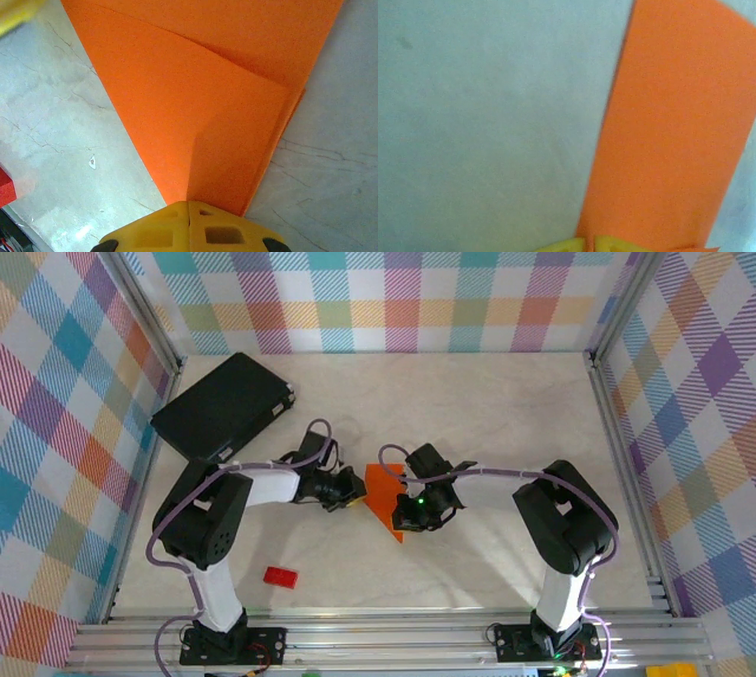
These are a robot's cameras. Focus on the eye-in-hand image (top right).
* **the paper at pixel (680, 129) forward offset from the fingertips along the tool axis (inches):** 1.4
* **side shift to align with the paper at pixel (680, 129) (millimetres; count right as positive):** 36
